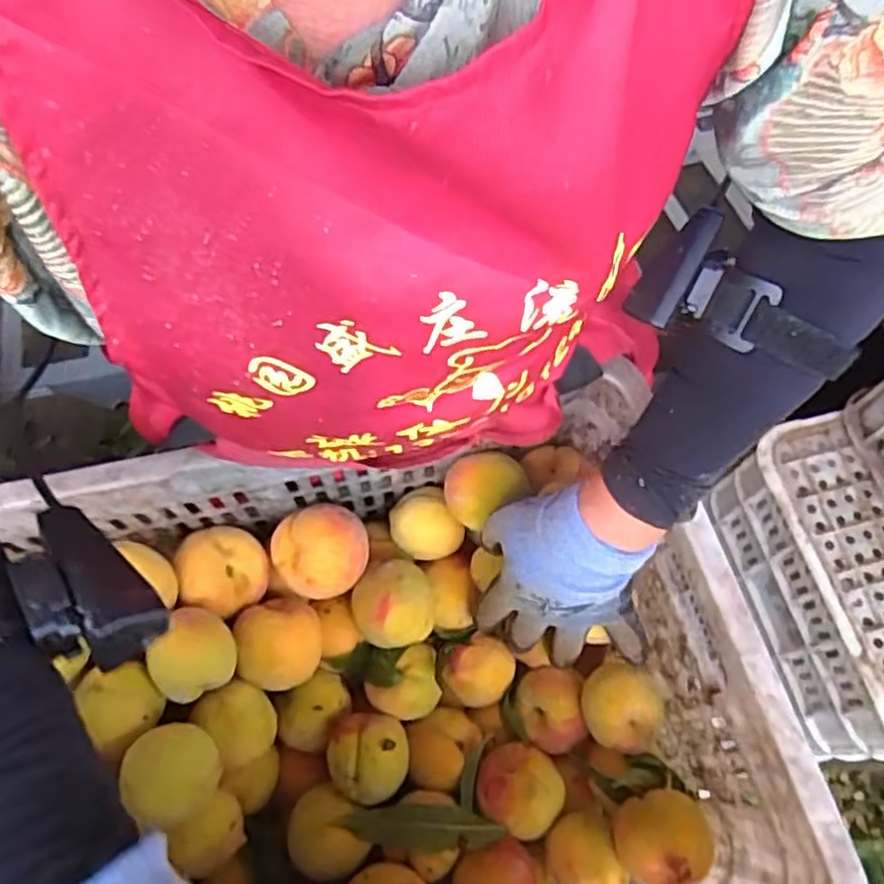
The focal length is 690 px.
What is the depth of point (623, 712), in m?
0.499
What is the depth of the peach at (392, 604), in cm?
53.3
